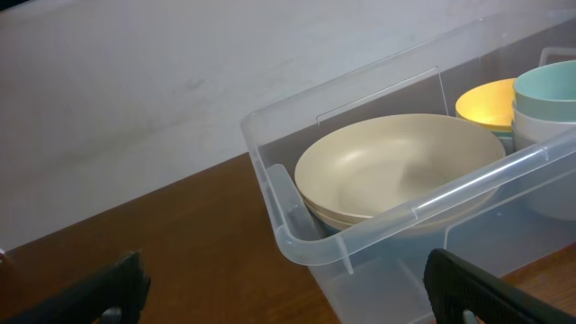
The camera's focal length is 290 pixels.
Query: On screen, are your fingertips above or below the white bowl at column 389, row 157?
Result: below
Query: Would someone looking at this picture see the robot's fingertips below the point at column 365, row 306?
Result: no
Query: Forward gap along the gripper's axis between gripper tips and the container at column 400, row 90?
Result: around 34.7cm
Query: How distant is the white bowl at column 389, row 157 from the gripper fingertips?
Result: around 31.7cm
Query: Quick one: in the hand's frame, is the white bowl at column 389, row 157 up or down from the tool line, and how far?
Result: down by 9.0cm
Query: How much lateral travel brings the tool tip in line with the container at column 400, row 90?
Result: right by 15.9cm
